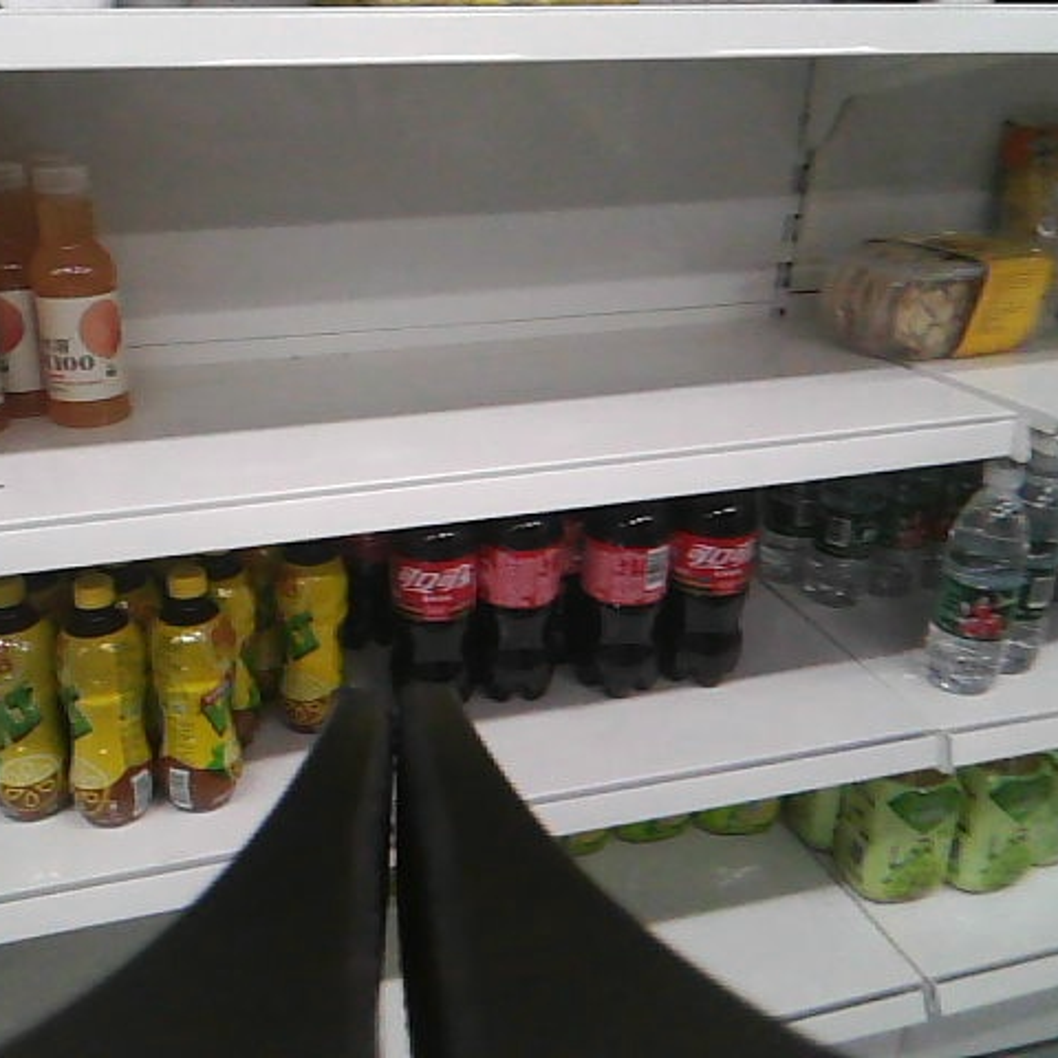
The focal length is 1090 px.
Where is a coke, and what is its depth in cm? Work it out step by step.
Pixel: (713, 538)
Endpoints: (671, 580), (745, 592)
Size in pixels = sqrt((745 - 671)^2 + (592 - 580)^2) = 75 px
Physical size: about 6.9 cm
Distance = focal length * physical size / size in pixels = 1090 * 6.9 / 75 = 100.3 cm
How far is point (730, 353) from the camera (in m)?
1.02
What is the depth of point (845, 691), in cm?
103.6
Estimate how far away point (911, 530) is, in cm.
117.1
